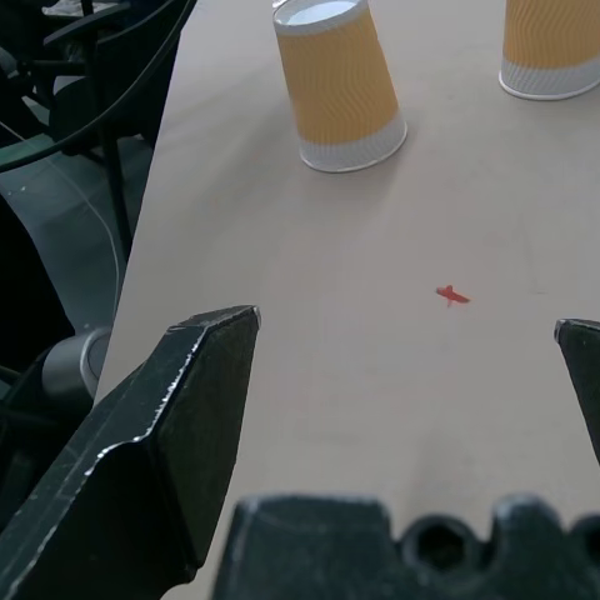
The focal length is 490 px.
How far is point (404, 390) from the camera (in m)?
0.207
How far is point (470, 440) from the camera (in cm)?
18.8
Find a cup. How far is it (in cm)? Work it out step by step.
Pixel: (350, 124)
Opposite edges: (289, 91), (388, 71)
Size in the image = √((388 − 289)² + (91 − 71)²) = 101 px
Physical size ≈ 6.0 cm
Distance = focal length × physical size / size in the image = 490 × 6.0 / 101 = 29.1 cm
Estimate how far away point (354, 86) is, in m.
0.277
